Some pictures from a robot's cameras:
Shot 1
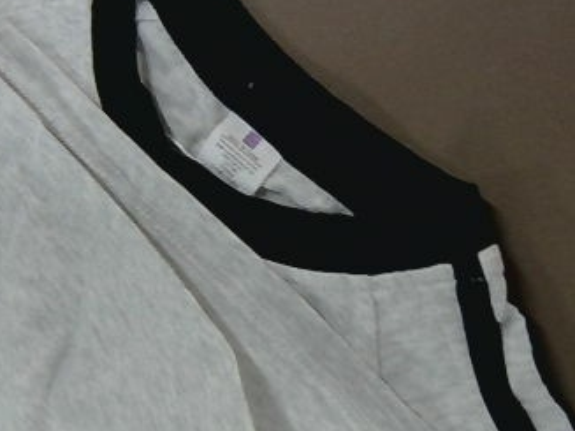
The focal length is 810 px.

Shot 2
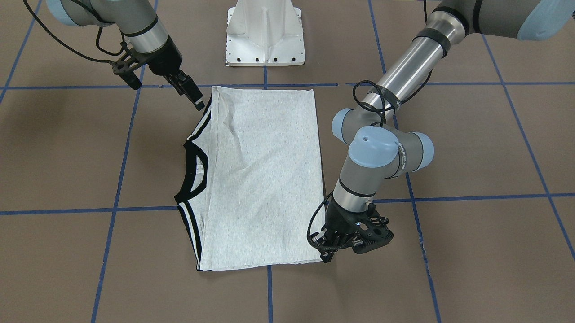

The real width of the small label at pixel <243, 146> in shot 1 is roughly 28 mm.
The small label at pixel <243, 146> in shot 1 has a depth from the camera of 292 mm.
